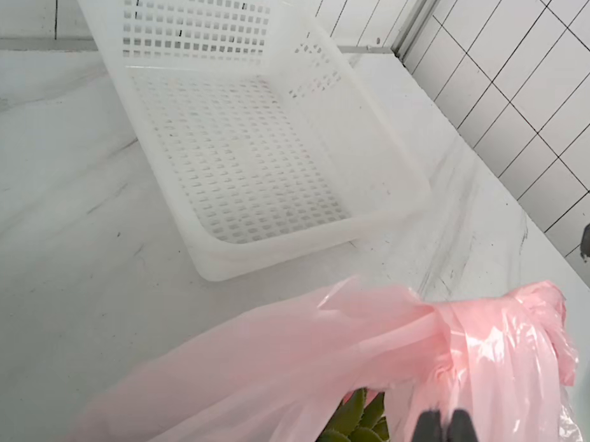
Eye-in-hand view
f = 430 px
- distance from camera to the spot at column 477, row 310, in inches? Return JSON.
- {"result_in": 5.4}
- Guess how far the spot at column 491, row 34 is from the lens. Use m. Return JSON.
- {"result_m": 0.727}
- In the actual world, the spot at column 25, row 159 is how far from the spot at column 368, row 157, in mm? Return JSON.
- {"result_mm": 317}
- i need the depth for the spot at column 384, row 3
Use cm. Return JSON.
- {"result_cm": 77.4}
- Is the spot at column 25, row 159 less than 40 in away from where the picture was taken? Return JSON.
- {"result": true}
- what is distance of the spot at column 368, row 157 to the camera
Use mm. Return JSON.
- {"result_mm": 523}
